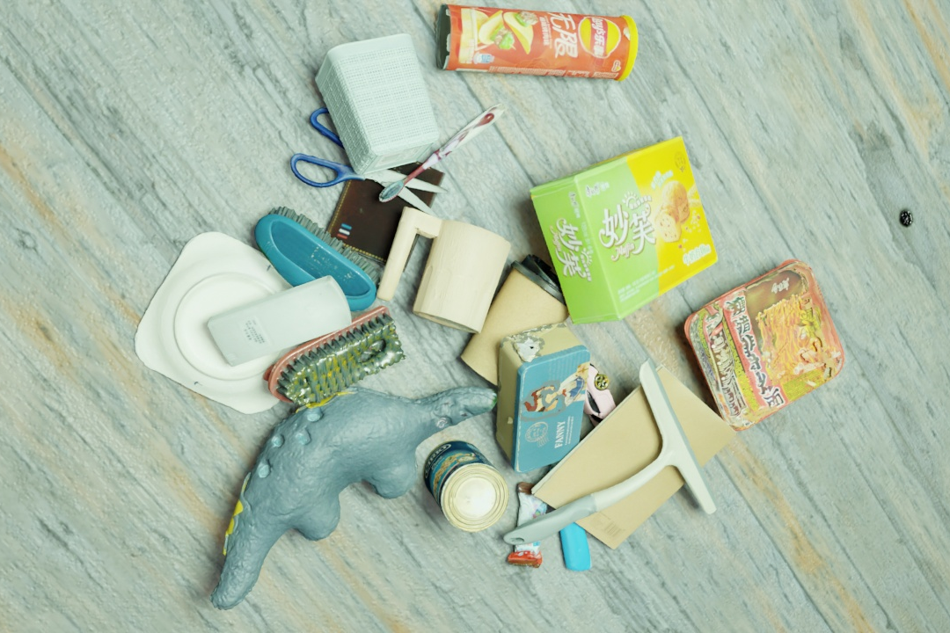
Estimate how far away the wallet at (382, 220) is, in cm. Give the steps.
Edge pixels: (435, 168), (377, 263)
Actual span across the line of sight ≈ 12.2 cm
Span in the image = √((435 - 377)² + (263 - 168)²) = 111 px
Focal length ≈ 810 px
Distance = focal length × actual span / span in the image = 810 × 12.2 / 111 = 89.0 cm
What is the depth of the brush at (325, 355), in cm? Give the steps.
Edge pixels: (270, 391), (395, 327)
Actual span across the line of sight ≈ 14.8 cm
Span in the image = √((395 - 270)² + (391 - 327)²) = 140 px
Distance = focal length × actual span / span in the image = 810 × 14.8 / 140 = 85.6 cm
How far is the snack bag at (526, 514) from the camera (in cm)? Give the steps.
Edge pixels: (531, 483), (521, 566)
Actual span across the line of sight ≈ 9.9 cm
Span in the image = √((531 - 521)² + (566 - 483)²) = 84 px
Distance = focal length × actual span / span in the image = 810 × 9.9 / 84 = 95.5 cm
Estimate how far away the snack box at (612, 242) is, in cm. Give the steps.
Edge pixels: (550, 261), (703, 209)
Actual span across the line of sight ≈ 17.9 cm
Span in the image = √((703 - 550)² + (261 - 209)²) = 162 px
Distance = focal length × actual span / span in the image = 810 × 17.9 / 162 = 89.5 cm
